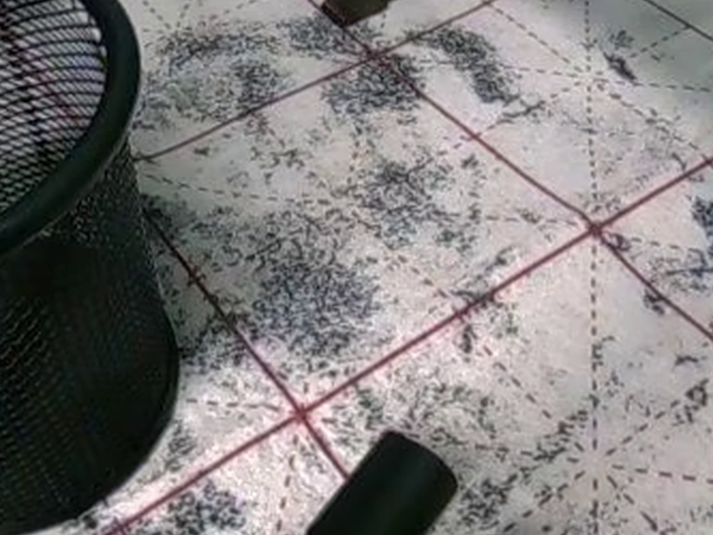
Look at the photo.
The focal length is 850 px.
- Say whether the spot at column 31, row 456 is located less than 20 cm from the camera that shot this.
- Yes
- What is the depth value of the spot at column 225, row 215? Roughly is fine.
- About 25 cm
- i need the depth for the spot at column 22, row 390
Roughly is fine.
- About 15 cm
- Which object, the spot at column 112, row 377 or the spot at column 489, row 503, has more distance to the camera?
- The spot at column 489, row 503
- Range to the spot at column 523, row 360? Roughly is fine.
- About 22 cm
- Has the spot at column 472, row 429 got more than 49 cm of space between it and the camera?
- No
